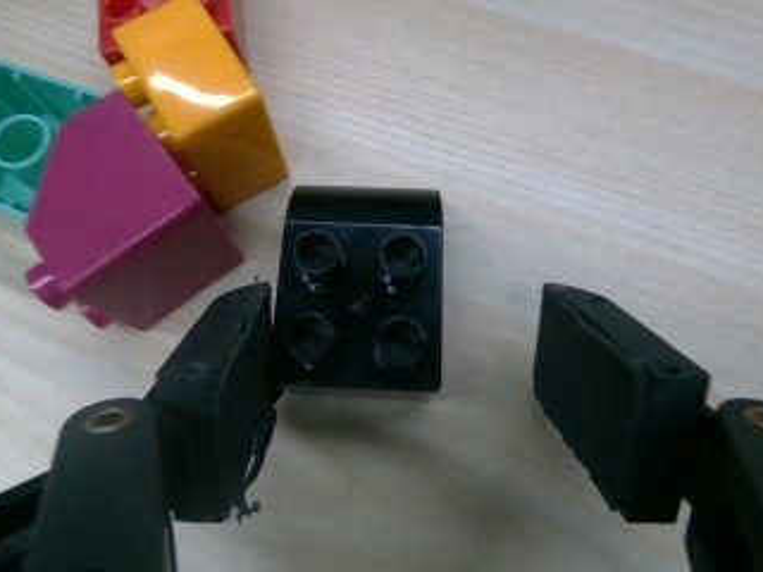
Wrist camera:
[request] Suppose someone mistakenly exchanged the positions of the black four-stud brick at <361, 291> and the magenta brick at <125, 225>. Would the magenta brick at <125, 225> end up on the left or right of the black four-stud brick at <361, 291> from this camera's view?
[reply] right
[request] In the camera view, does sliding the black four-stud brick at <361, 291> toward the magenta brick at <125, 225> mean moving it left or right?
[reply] left
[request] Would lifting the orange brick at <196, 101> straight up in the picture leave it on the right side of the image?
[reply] no
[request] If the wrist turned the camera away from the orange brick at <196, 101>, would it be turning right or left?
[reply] right
